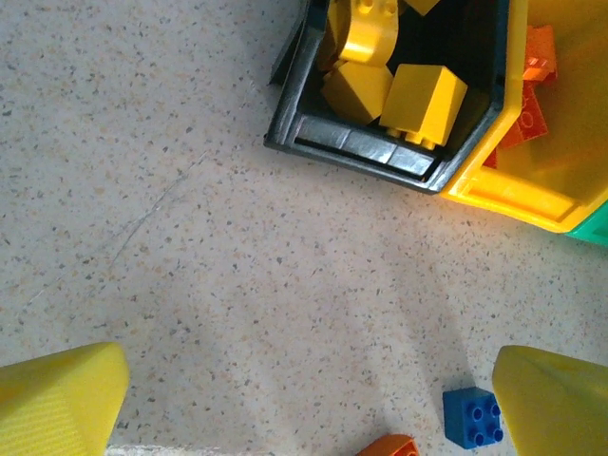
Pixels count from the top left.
In which direction, rightward or leftward from the camera, would a sideways sweep of the yellow brick @ (355, 89) bring it into contact with the blue lego @ (471, 412)?
1) rightward 2) leftward
Answer: 1
Numbering them 1 and 2 from the left in this photo, which gets number 1, the yellow brick @ (355, 89) or the blue lego @ (471, 412)?
1) the yellow brick 2) the blue lego
Answer: 1
If you scatter-plot the objects' pixel coordinates on matplotlib's default y-up axes without inverting them, which of the blue lego @ (471, 412) or the yellow brick @ (355, 89) is plotted higher?
1) the yellow brick 2) the blue lego
Answer: 2
